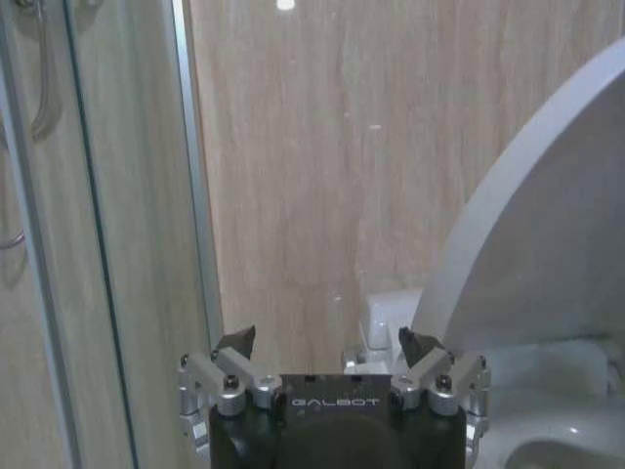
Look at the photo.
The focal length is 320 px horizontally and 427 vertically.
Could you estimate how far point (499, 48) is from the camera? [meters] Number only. 0.797
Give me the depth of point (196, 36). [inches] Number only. 31.2
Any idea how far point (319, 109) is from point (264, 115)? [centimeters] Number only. 14.3
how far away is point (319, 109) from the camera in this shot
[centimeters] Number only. 80.8
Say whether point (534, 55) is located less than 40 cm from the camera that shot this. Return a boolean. False
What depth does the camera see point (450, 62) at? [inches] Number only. 31.4
